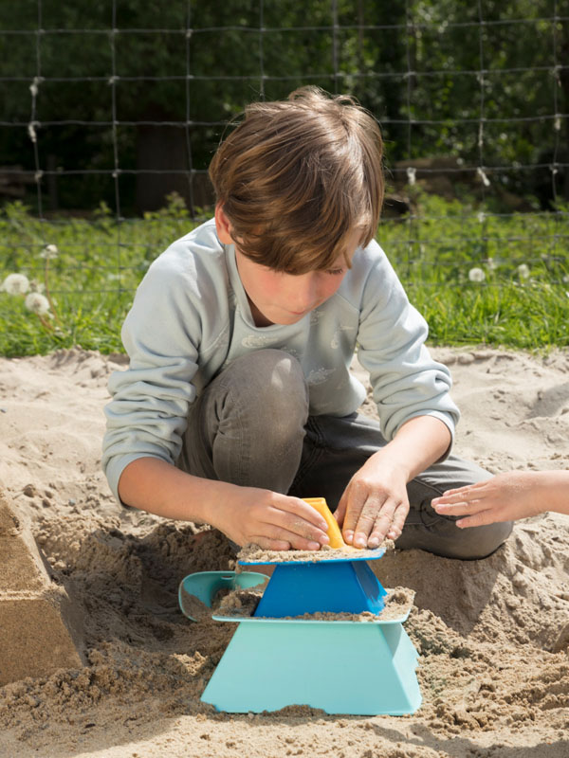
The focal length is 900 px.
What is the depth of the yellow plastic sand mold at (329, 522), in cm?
167.2
